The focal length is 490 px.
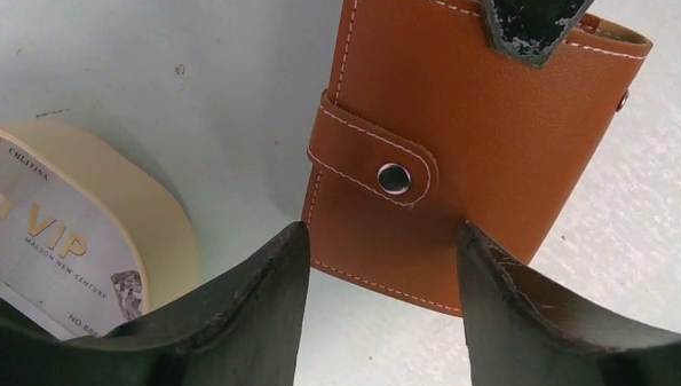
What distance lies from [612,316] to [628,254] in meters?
0.113

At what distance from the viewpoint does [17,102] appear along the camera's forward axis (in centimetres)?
20.9

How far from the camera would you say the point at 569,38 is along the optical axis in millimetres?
108

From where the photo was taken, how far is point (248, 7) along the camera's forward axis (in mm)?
183

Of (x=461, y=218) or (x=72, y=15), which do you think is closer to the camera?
(x=461, y=218)

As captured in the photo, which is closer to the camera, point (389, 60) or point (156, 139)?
point (389, 60)

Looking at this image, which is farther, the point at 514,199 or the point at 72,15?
the point at 72,15

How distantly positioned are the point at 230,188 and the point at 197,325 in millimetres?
124

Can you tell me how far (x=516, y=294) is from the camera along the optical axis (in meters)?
0.087

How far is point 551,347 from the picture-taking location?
6.1cm

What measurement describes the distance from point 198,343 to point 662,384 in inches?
2.09

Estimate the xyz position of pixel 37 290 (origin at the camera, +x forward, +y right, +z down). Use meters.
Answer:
(0.206, -0.118, 0.038)

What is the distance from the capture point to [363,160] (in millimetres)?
139

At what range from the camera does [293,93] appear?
0.186 meters

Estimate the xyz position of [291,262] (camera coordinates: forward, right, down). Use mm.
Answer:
(122, -12, 17)

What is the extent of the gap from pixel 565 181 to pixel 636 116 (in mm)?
59

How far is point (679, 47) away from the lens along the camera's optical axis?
6.14 inches
